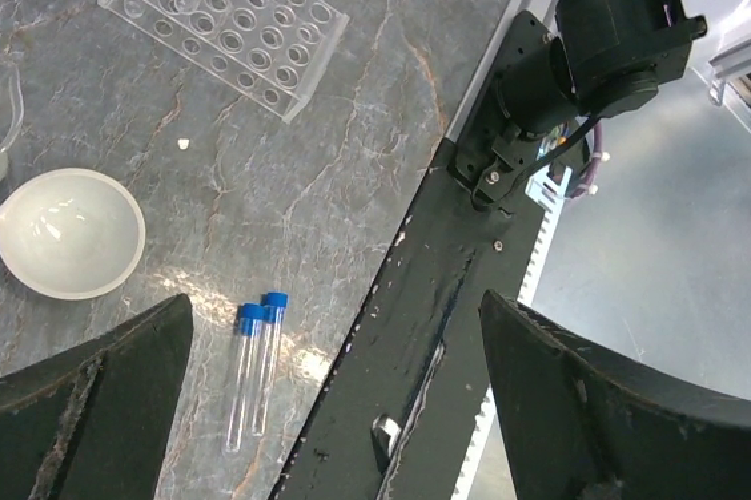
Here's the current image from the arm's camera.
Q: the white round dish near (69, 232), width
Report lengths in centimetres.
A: 6.5 centimetres
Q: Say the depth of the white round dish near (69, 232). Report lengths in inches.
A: 10.2 inches
